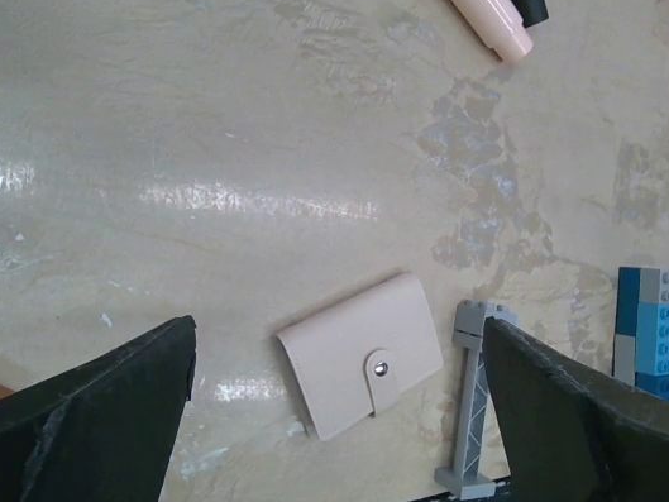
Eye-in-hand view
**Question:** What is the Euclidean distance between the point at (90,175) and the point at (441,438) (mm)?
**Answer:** 297

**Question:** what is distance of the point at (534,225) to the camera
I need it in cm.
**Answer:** 40.2

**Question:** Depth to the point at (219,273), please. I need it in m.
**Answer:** 0.296

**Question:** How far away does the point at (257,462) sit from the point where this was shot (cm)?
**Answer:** 31.1

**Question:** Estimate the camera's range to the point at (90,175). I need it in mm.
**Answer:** 266

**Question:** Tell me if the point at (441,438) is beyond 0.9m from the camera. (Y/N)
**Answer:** N

